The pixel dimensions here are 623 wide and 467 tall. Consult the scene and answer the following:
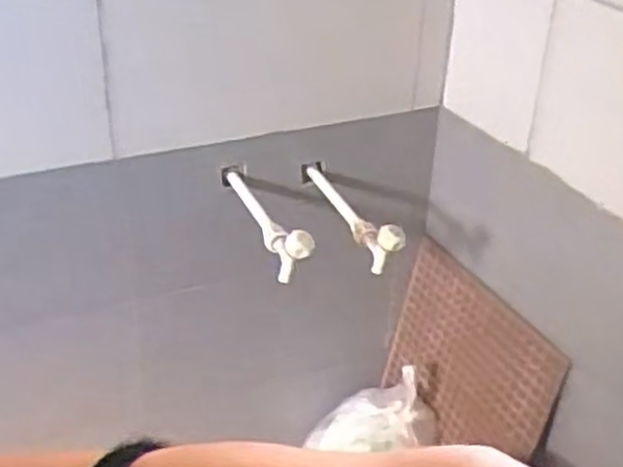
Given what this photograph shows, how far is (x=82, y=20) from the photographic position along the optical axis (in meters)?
1.212

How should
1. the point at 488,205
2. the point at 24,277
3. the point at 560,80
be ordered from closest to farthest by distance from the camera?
the point at 560,80 < the point at 24,277 < the point at 488,205

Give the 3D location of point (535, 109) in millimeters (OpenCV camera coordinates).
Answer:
(389, -215, 1449)

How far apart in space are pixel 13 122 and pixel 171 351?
60.9 centimetres

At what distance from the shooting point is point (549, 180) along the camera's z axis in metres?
1.468

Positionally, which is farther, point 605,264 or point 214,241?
point 214,241

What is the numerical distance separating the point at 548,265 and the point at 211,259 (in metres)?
0.635

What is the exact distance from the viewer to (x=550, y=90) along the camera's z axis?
54.58 inches

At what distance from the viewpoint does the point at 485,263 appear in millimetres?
1684

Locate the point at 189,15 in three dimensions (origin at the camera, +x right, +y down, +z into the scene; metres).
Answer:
(-0.187, -0.335, 1.254)

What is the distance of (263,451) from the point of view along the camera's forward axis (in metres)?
0.332

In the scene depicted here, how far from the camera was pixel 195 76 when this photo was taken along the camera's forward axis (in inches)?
53.05

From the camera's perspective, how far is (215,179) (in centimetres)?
151.5

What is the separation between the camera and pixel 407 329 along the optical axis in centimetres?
181.7

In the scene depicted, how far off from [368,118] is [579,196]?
0.418m

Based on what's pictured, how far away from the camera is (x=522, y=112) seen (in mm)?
1503

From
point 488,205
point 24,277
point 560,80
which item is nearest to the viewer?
point 560,80

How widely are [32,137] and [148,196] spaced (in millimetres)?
250

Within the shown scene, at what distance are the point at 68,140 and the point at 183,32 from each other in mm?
262

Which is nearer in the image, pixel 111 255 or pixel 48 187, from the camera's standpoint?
pixel 48 187

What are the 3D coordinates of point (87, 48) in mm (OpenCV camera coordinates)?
(-342, -282, 1242)

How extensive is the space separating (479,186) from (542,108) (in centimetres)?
24.9

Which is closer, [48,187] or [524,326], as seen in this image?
[48,187]
